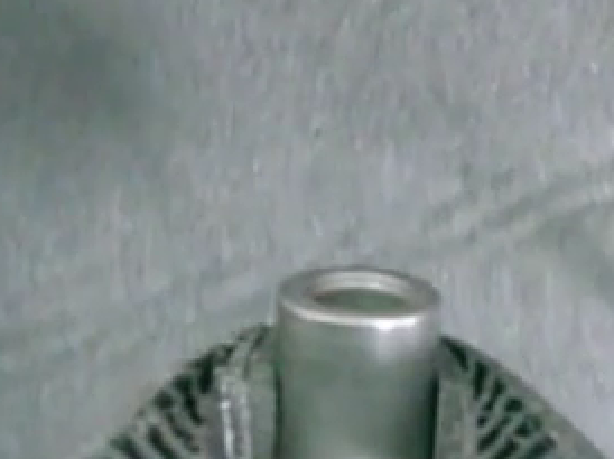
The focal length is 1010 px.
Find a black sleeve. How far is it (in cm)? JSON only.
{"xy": [359, 451], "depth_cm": 11.7}
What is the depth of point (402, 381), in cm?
11.6
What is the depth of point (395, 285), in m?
0.124
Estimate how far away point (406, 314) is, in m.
0.115
